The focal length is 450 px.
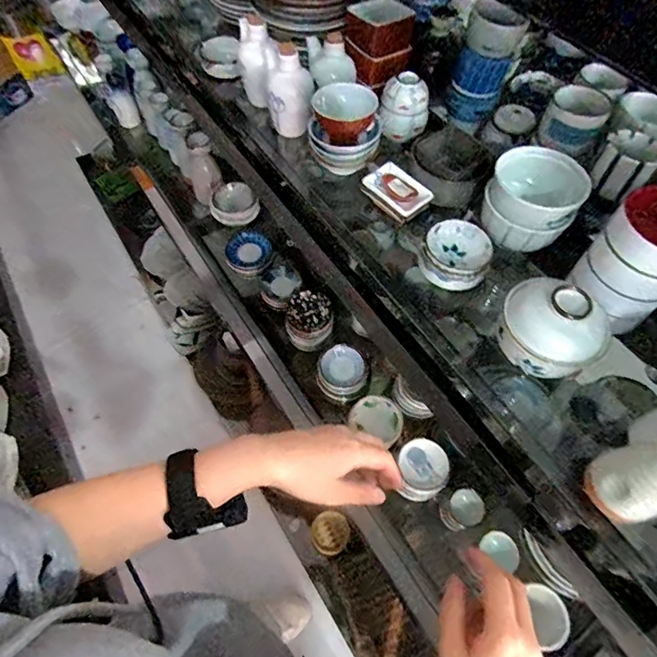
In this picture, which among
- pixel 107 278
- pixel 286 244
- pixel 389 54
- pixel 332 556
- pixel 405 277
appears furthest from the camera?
pixel 107 278

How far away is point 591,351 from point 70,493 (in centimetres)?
48.3

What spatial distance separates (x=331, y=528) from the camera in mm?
1133

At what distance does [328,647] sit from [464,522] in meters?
0.71

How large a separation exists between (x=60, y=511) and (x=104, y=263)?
1613 millimetres

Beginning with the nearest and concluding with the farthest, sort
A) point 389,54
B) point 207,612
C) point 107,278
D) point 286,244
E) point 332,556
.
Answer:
point 207,612, point 389,54, point 286,244, point 332,556, point 107,278

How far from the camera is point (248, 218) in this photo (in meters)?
1.05

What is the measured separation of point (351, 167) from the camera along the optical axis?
26.02 inches

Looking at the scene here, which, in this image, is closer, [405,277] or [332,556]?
[405,277]

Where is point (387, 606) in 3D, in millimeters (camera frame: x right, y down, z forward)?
(129, 608, 993)

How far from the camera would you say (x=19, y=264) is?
65.78 inches

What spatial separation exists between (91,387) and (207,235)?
0.93 m

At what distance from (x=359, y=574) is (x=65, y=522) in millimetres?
872

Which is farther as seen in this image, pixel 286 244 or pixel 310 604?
pixel 310 604

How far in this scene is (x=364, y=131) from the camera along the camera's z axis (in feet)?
2.04

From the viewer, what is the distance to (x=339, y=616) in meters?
1.09

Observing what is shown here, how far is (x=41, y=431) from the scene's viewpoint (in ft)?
4.59

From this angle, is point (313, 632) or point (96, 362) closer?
point (313, 632)

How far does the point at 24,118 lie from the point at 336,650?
2.69 m

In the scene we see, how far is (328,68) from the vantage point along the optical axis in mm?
669

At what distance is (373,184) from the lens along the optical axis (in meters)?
0.62

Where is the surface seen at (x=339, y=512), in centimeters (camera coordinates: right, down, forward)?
(2.8, 46.1, 113.8)

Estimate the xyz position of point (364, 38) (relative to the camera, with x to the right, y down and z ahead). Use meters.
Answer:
(0.051, -0.416, 0.653)
